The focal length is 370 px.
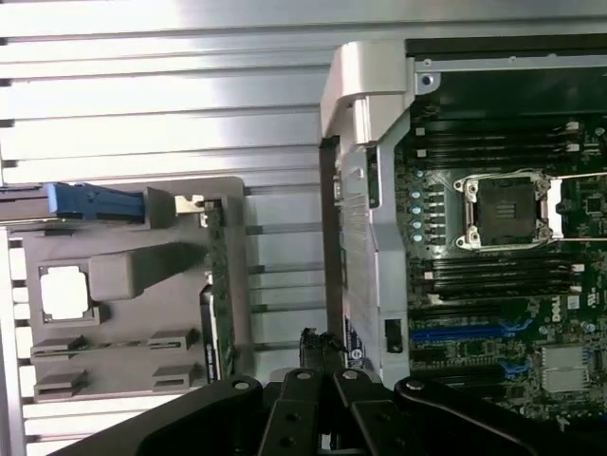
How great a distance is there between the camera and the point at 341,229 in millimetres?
345

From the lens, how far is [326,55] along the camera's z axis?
375mm

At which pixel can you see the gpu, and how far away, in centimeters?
[219,285], 30.9 centimeters

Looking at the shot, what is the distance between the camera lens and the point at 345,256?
12.97 inches

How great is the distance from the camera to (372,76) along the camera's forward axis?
0.210 meters

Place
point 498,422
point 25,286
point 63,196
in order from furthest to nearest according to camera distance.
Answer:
point 25,286, point 63,196, point 498,422

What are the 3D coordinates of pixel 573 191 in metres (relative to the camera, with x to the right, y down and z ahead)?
(0.270, -0.041, 0.368)

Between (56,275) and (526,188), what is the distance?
46.3 cm

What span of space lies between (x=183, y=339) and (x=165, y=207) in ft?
0.419

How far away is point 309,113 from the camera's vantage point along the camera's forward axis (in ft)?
1.237

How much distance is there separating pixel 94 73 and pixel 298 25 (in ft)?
0.690

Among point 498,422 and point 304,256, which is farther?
point 304,256

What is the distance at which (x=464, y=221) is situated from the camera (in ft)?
1.194

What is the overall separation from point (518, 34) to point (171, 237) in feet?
1.330

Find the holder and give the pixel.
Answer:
[123,276]

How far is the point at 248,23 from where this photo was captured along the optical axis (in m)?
0.371

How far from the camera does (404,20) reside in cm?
37.4

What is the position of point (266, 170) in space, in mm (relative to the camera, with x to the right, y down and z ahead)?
(-36, -63, 379)

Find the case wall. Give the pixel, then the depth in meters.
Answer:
(366, 218), 0.231 meters

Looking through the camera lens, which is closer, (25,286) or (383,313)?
(383,313)
